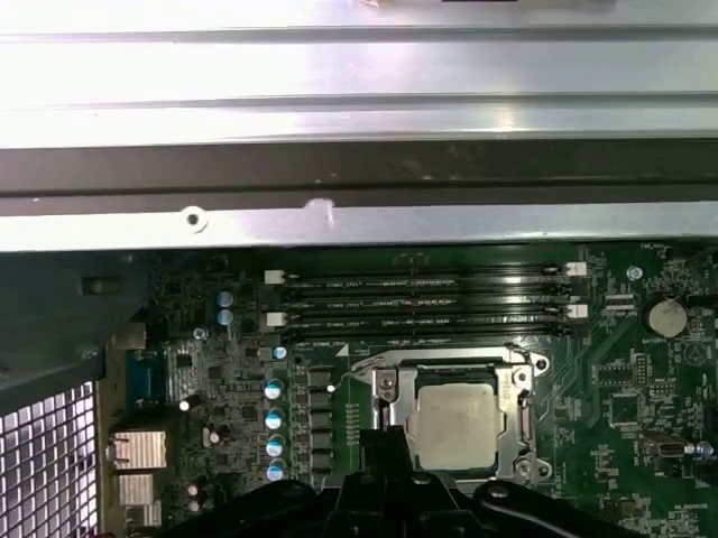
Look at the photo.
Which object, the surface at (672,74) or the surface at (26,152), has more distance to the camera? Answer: The surface at (672,74).
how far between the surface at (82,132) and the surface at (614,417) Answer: Roughly 33.5 centimetres.
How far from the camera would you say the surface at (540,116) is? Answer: Roughly 26.0 centimetres.
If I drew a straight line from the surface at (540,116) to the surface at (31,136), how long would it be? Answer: Roughly 29.4 centimetres.
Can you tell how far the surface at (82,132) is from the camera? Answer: Roughly 25.4 centimetres.
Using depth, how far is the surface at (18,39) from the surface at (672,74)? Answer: Roughly 37.7 centimetres.
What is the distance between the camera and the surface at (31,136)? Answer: Roughly 25.2 centimetres.
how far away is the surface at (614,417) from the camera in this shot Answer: Roughly 23.3 centimetres.
